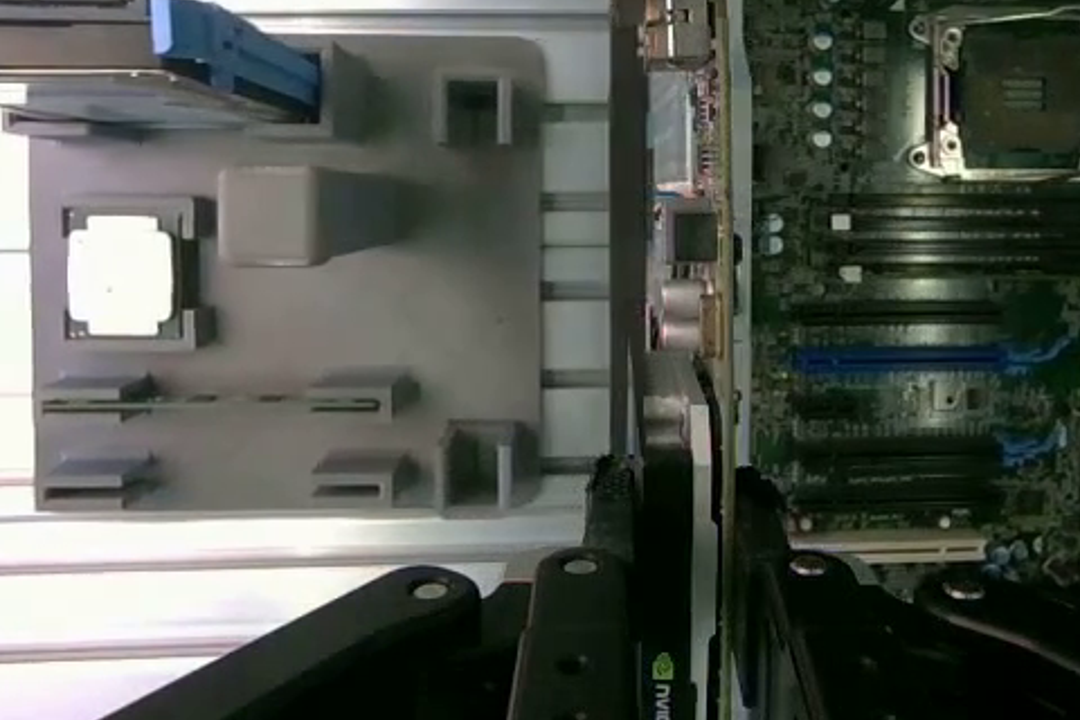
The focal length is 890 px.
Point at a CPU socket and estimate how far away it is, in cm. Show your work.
Position in the image: (1020, 79)
Opposite edges: (1017, 10), (1017, 178)
Apparent size = 178 − 10 = 168 px
Real size ≈ 7.4 cm
Depth = focal length × real size ÷ apparent size = 890 × 7.4 ÷ 168 = 39.2 cm
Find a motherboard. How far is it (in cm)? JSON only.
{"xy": [1036, 309], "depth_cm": 39.2}
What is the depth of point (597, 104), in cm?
39.7
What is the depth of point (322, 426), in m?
0.388
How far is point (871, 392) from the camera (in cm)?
38.9
